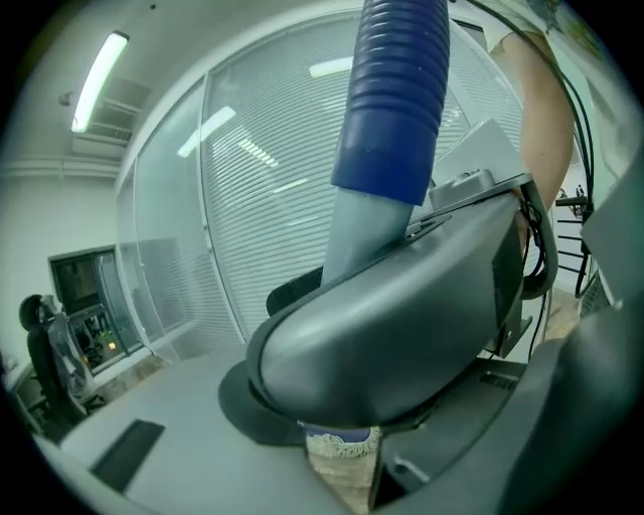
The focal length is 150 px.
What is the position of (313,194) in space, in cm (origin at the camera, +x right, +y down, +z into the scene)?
(-4.7, -22.2, 50.9)

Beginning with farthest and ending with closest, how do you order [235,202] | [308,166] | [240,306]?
[240,306] → [235,202] → [308,166]

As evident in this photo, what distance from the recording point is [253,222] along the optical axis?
0.573m

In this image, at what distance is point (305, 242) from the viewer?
54.5 centimetres

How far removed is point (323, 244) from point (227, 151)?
0.627m

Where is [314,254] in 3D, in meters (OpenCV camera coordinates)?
(-0.045, -0.010, 0.546)

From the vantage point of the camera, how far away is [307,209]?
0.522 meters

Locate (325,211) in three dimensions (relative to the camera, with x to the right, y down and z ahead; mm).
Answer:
(-4, -159, 510)

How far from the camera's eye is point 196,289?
716 mm

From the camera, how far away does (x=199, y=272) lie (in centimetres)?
68.2

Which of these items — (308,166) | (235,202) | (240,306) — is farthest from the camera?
(240,306)

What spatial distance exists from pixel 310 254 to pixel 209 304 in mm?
674

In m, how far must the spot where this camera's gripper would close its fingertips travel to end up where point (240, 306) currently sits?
0.723

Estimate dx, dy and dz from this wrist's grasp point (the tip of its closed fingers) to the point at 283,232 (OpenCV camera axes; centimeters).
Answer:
(-17.2, -14.8, 44.5)

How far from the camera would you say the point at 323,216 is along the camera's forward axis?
0.515 metres

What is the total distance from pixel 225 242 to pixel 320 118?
0.653 m

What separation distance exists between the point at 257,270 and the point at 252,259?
0.052m

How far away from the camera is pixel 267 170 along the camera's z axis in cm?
52.4

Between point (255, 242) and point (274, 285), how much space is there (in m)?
0.191

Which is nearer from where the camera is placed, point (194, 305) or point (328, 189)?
point (328, 189)

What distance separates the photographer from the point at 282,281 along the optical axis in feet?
1.938

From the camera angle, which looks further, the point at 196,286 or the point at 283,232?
the point at 196,286

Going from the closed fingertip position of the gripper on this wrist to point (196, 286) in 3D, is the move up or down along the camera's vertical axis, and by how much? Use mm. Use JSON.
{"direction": "down", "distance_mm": 110}

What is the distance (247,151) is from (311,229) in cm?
45.4

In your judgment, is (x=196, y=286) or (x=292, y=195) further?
(x=196, y=286)

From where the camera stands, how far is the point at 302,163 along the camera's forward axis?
496 mm
